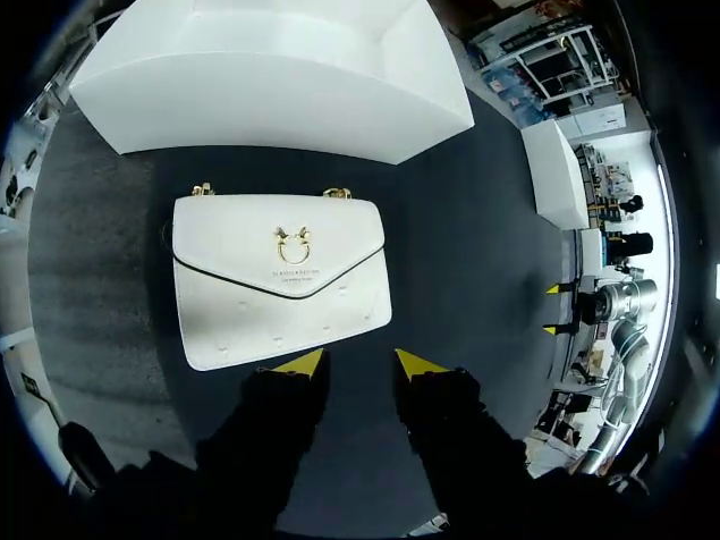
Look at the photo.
The range from the camera to point (464, 253) is 0.396 meters.
Of the white bag @ (281, 276) and point (535, 129), the one with the larger depth is point (535, 129).
Of point (233, 169) and point (355, 159), the one with the larger depth is point (355, 159).
The range from the camera to point (352, 368) is 0.294 meters.
From the lens, point (313, 169) is about 0.268 meters away.
The camera sees point (172, 348) at a depth of 0.192 meters.
In the real scene, point (172, 348) and the white bag @ (281, 276) are separated by 0.165 meters, point to point.
The straight-line distance between point (464, 253) and point (313, 169) is 0.287 meters.
